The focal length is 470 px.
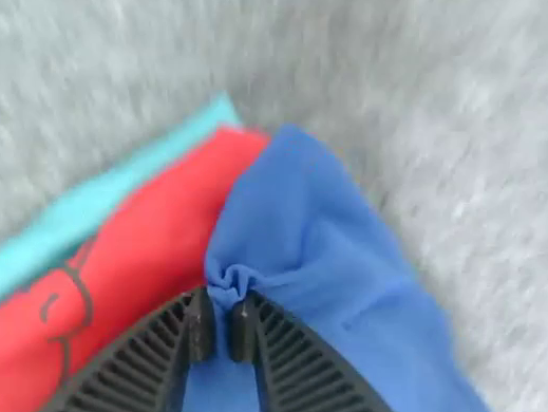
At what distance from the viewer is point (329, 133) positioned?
20.7 centimetres

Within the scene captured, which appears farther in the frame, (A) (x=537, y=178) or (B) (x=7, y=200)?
(A) (x=537, y=178)

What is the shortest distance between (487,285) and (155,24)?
0.617ft

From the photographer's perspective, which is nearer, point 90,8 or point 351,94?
point 90,8

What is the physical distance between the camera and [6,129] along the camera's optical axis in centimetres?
18.0

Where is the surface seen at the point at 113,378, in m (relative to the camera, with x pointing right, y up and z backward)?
(-0.031, -0.033, -0.090)

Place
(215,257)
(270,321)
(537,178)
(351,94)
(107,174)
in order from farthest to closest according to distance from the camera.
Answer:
(537,178) > (351,94) > (107,174) > (215,257) > (270,321)

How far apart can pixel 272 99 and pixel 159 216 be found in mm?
74

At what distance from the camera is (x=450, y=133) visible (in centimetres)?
22.0

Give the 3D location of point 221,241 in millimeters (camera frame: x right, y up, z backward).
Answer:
(-17, -11, -150)

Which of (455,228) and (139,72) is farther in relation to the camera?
(455,228)

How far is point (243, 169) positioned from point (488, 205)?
0.422 ft

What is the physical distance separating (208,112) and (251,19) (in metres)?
0.046

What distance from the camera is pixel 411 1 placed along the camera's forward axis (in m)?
0.211

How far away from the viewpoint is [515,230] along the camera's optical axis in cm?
23.2

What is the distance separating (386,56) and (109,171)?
12.7 cm

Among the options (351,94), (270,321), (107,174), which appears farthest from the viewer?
(351,94)

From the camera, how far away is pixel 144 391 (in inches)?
3.54

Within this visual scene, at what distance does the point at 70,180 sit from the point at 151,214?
0.049 meters

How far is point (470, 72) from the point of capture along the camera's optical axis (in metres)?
0.220

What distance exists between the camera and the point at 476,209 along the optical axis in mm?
225

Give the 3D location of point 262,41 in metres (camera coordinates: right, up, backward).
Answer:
(-0.005, 0.067, -0.199)

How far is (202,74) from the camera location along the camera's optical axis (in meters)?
0.195
